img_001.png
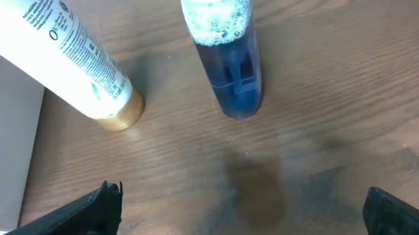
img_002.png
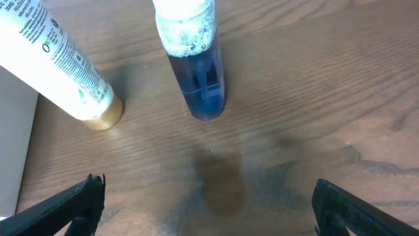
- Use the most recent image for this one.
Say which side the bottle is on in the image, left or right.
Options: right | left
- left
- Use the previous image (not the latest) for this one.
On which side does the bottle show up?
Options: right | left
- left
